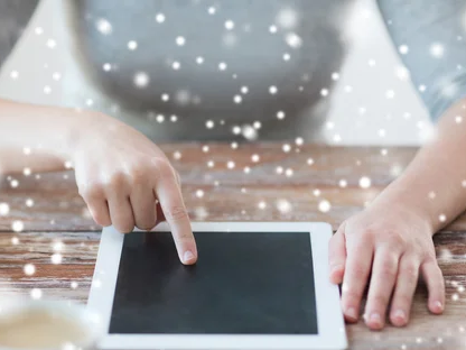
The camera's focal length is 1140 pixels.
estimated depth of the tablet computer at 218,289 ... 106 cm.
